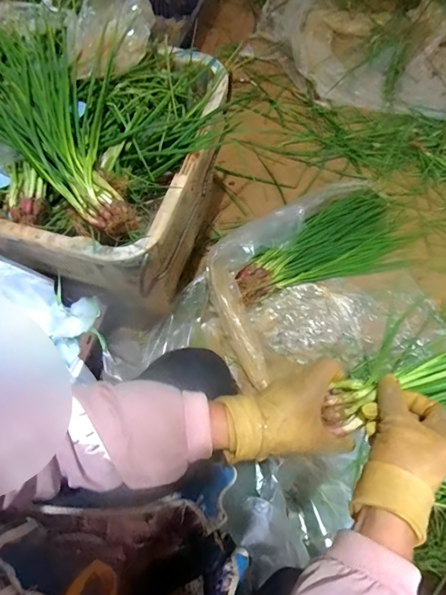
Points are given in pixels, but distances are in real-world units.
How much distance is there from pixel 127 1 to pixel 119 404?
2.193 feet

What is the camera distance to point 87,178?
1.865 ft

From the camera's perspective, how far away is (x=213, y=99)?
26.69 inches

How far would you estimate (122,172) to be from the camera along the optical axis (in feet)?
2.161

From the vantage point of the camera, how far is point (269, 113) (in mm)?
1135

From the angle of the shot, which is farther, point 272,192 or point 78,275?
point 272,192

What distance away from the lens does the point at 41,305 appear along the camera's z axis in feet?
2.510

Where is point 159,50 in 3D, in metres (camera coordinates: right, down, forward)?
(-0.120, -0.469, 0.727)

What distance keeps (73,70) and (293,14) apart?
3.028 feet

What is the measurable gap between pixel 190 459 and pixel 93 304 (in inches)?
20.39

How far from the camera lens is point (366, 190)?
3.288ft

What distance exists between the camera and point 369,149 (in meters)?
1.088

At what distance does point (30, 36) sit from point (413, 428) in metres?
0.781

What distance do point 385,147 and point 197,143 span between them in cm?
68.5

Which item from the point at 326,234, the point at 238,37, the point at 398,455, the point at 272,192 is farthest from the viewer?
the point at 238,37

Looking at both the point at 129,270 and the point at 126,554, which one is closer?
the point at 126,554

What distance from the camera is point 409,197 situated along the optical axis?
1020 mm

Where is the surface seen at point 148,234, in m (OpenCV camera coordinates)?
(-0.111, -0.094, 0.570)

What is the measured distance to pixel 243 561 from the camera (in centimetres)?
51.6

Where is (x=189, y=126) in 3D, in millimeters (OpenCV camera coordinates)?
(-59, -297, 668)

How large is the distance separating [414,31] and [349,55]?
8.28 inches

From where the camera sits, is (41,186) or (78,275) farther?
(78,275)

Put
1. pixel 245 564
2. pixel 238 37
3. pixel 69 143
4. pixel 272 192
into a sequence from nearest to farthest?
pixel 245 564, pixel 69 143, pixel 272 192, pixel 238 37
